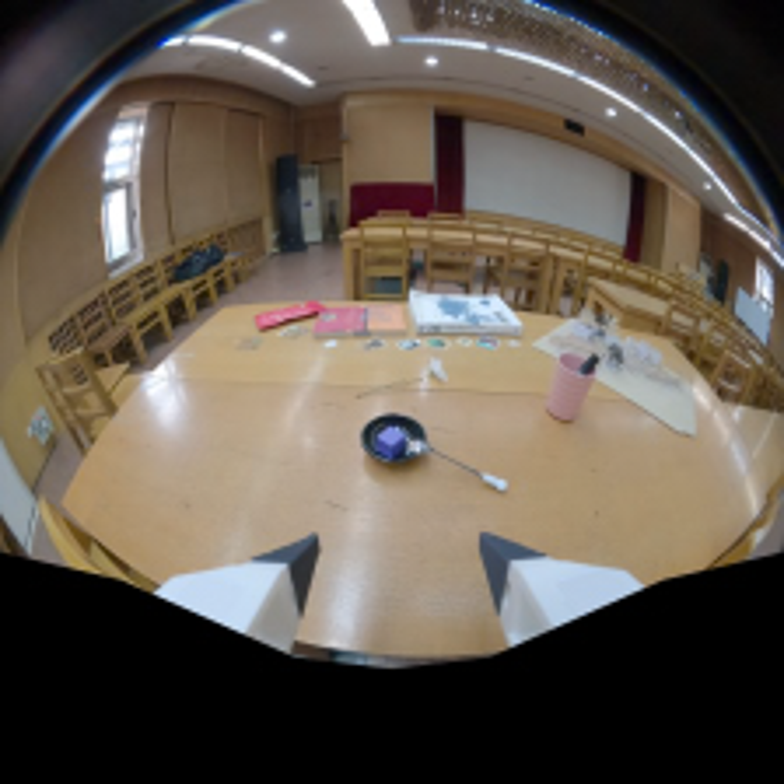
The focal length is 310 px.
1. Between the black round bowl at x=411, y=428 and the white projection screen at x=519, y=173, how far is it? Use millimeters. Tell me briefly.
Just about 6095 millimetres.
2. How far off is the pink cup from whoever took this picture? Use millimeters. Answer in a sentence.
It's 461 millimetres away.
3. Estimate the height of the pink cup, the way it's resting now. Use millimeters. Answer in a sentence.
I'd say 97 millimetres.
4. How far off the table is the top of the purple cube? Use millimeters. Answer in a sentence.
It reaches 40 millimetres.
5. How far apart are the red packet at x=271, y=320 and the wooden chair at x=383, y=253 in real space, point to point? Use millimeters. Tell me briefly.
About 1859 millimetres, straight-line.
